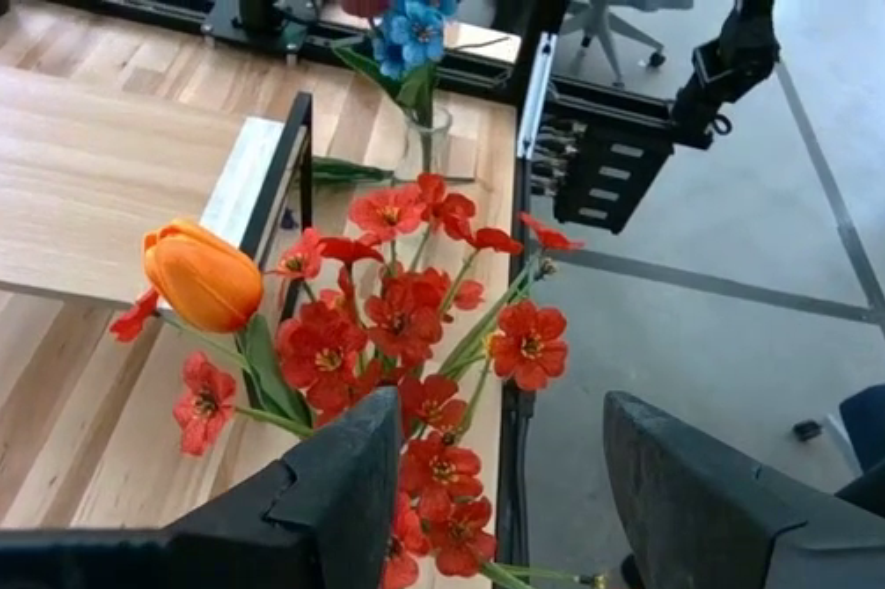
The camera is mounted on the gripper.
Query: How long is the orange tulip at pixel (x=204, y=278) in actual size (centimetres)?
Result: 4.3 cm
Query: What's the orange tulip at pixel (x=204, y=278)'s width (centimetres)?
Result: 2.9 cm
